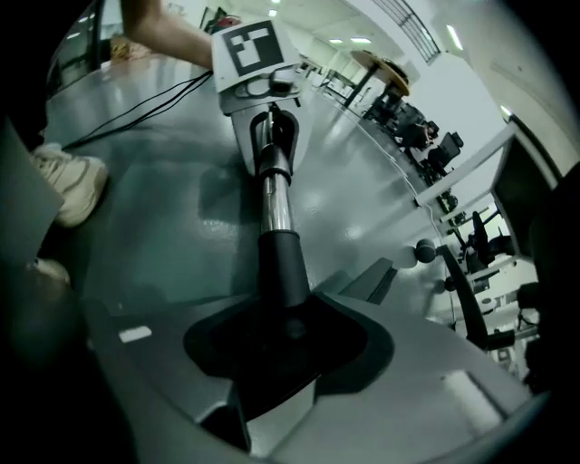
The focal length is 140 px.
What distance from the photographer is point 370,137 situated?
2.900 feet

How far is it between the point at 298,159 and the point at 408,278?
35.8 centimetres

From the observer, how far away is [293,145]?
0.588 ft

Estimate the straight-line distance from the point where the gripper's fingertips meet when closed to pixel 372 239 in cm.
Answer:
23.4

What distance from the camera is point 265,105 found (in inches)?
5.39

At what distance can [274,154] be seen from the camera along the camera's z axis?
0.612 feet

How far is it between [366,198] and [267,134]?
0.284 metres

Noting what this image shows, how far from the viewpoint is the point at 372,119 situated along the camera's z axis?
7.626 feet

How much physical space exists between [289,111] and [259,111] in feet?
0.128

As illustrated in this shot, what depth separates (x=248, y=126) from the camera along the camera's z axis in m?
0.149

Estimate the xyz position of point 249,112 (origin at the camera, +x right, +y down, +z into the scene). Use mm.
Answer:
(-50, -141, 138)

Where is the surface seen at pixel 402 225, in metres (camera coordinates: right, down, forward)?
(0.362, -0.005, 0.367)

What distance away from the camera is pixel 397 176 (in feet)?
2.157

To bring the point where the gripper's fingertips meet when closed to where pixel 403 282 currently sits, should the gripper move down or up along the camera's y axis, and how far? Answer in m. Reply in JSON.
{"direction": "down", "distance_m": 0.072}

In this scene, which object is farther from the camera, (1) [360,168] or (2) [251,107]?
(1) [360,168]

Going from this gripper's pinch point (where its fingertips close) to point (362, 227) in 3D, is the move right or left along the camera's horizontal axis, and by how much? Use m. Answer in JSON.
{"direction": "right", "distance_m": 0.158}

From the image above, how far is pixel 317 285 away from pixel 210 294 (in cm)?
12.7

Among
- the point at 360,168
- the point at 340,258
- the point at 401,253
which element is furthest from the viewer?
the point at 360,168

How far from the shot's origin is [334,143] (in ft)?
1.442

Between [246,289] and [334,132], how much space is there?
0.663 m

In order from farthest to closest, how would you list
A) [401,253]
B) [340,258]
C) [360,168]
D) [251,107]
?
[360,168], [401,253], [340,258], [251,107]

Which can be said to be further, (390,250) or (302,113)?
(390,250)

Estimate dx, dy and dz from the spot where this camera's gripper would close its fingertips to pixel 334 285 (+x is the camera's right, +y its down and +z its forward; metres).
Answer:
(0.070, 0.029, 0.071)

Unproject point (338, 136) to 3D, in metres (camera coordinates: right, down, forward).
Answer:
(0.210, -0.391, 0.513)

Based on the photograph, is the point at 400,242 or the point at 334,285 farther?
the point at 400,242

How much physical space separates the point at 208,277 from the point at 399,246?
404 mm

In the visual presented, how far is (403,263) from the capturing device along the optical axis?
275mm
